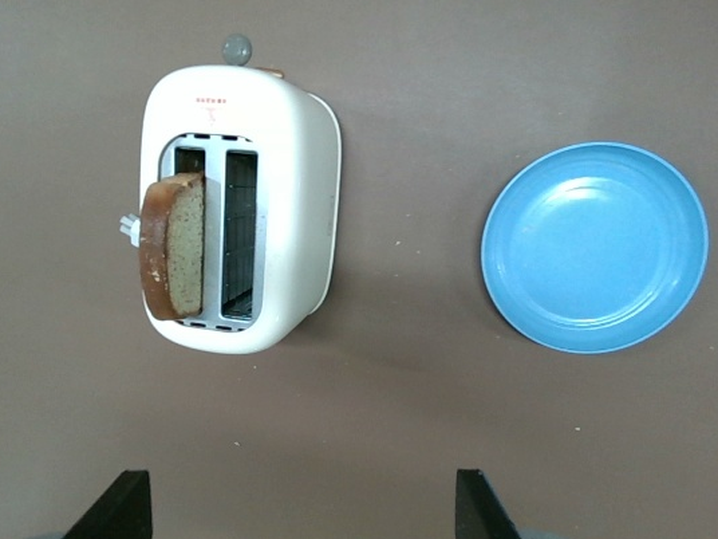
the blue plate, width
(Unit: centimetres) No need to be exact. 20 cm.
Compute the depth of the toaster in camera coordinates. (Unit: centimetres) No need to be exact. 38 cm.
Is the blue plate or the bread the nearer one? The bread.
